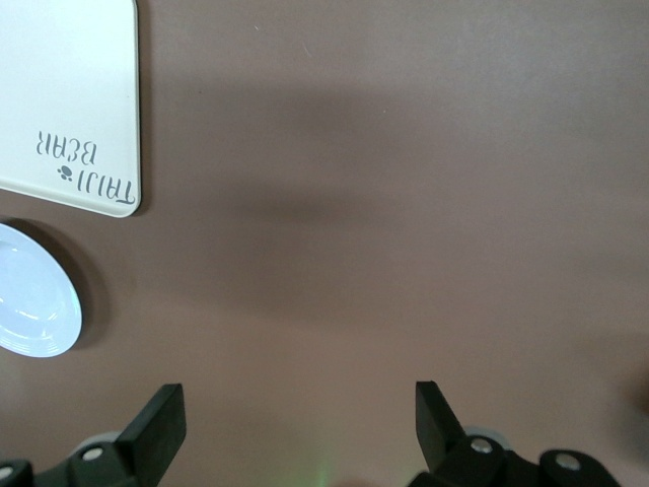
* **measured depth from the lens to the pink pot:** not found
